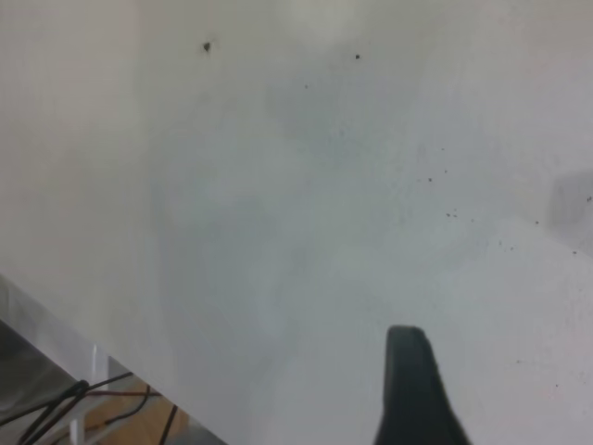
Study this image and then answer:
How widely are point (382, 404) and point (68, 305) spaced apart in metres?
0.26

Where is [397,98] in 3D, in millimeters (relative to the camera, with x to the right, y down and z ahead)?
(43, -52, 229)

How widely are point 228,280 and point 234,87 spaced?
0.11 metres

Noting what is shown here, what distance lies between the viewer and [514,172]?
0.21 m

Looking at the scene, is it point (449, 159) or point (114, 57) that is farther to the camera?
point (114, 57)

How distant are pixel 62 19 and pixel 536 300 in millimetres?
297

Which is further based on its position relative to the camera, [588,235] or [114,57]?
[114,57]

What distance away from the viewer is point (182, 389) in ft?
1.22

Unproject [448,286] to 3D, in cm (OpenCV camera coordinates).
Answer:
(6.7, 2.5, 24.0)

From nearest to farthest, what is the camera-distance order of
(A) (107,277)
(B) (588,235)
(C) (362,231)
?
(B) (588,235)
(C) (362,231)
(A) (107,277)

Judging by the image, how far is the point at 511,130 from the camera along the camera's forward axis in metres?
0.21

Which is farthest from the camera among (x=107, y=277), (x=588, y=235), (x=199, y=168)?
(x=107, y=277)

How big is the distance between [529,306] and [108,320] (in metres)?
0.29

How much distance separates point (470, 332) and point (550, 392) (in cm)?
3.8

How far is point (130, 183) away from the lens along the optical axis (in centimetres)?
34.2

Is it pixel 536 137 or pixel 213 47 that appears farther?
pixel 213 47

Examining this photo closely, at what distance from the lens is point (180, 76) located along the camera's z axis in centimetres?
29.4

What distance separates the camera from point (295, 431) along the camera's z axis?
1.049ft

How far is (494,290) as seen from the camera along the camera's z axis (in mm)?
229

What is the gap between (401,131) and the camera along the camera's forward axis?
9.15 inches

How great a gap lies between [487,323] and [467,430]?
0.181 feet

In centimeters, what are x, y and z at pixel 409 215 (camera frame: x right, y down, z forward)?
(5.0, -0.5, 24.1)

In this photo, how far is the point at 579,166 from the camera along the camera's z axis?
199mm
